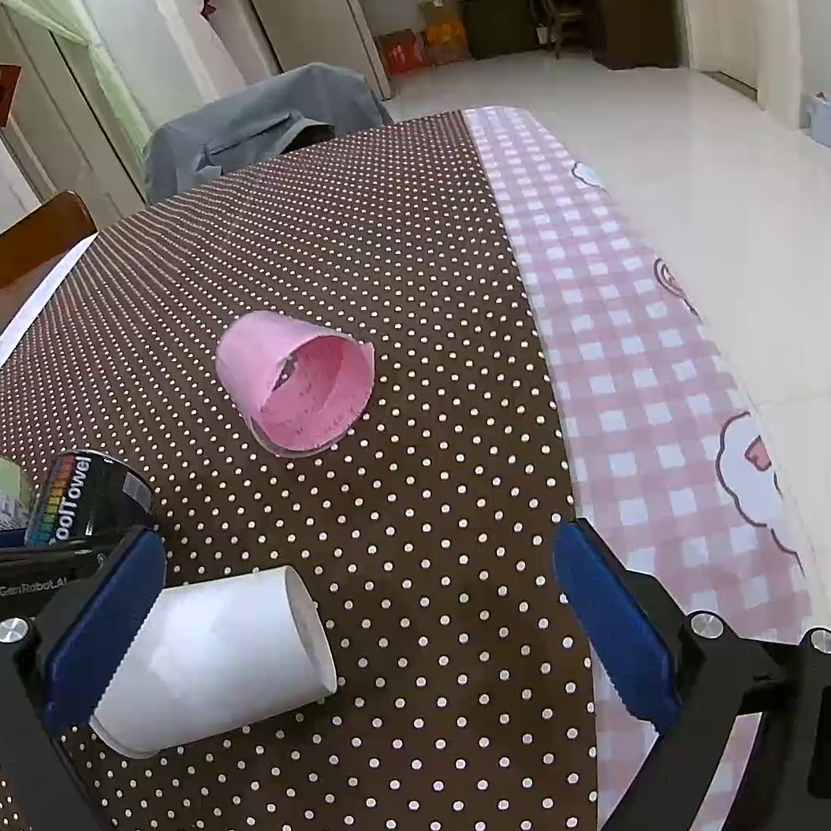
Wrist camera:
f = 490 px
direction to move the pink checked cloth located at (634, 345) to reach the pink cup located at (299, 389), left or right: left
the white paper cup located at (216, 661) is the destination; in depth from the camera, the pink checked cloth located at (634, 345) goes closer
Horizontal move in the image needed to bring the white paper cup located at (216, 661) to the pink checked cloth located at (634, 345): right.
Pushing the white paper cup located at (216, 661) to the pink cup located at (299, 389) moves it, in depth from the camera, farther
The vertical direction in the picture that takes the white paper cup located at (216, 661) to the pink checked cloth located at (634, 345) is up.
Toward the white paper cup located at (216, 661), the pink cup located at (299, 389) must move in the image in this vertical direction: down.
